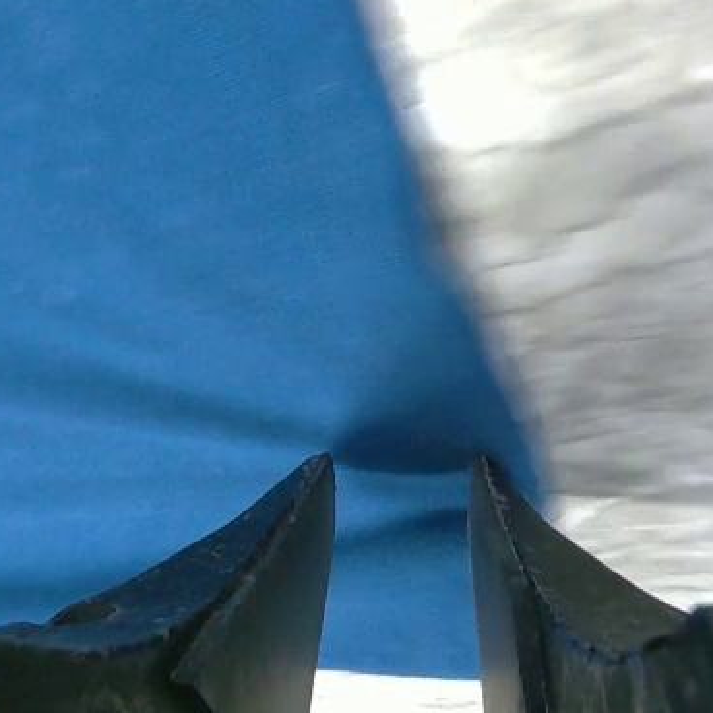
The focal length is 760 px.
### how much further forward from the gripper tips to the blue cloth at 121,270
Close to 2.8cm.

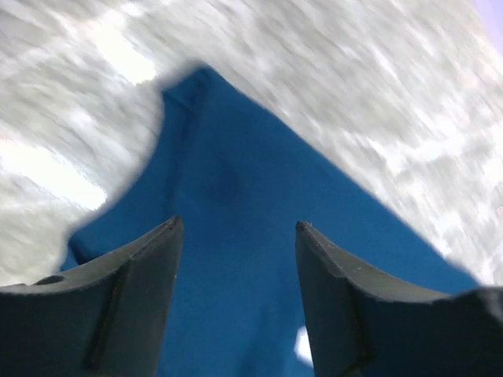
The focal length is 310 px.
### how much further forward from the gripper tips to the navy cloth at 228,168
Close to 9.5cm.

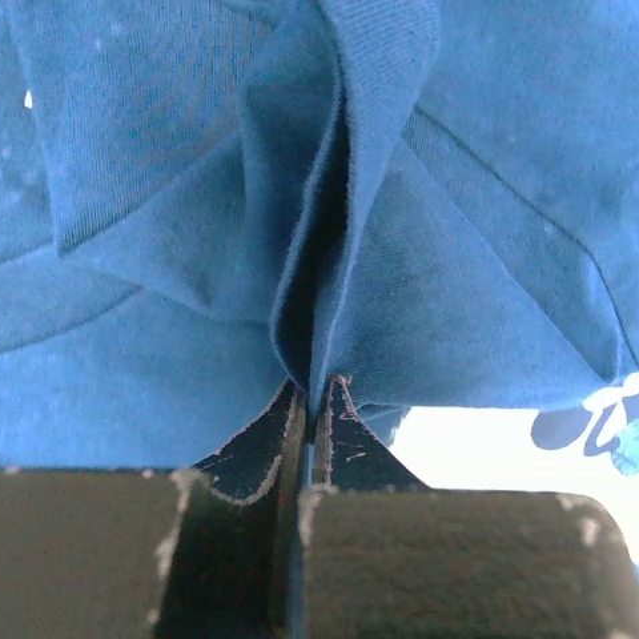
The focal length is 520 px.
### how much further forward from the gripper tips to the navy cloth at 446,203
Close to 3.1cm.

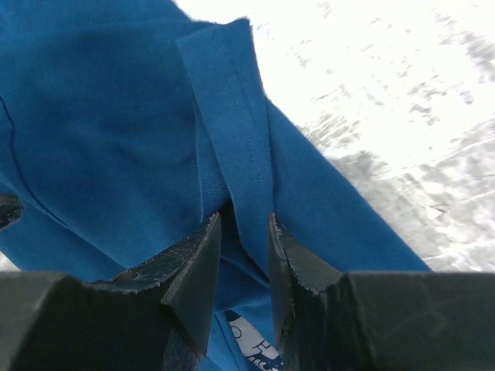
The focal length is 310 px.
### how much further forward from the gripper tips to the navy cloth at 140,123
Close to 5.5cm.

